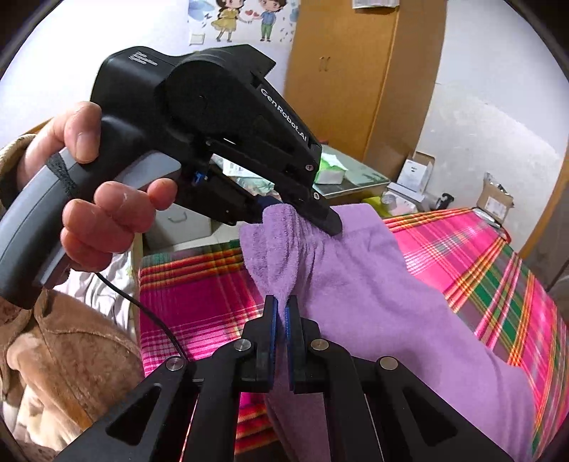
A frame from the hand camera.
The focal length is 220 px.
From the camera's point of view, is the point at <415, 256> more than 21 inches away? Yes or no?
no
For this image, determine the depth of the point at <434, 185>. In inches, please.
Approximately 45.1 inches.
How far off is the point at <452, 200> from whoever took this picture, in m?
Approximately 1.039 metres.
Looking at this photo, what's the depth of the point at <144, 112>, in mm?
Estimated at 64 millimetres.
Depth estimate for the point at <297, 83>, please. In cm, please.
Roughly 117.2 centimetres from the viewpoint.
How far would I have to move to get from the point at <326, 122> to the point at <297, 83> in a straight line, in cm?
My estimate is 41.2 centimetres.
